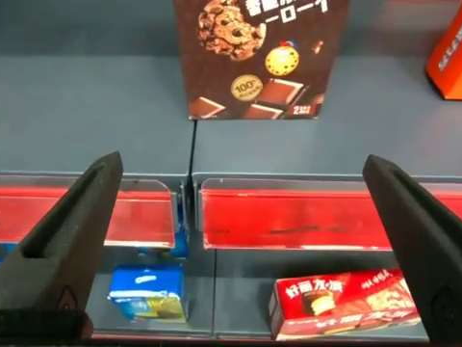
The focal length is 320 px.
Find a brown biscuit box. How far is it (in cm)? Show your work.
Location: (259, 43)
Edges: (181, 59), (334, 59)
Size in the image = 334 - 181 = 153 px
Real size ≈ 8.9 cm
Distance from the camera = focal length × real size / size in the image = 320 × 8.9 / 153 = 18.6 cm
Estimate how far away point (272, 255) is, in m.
0.577
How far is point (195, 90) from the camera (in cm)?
20.1
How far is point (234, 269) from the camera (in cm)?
56.7
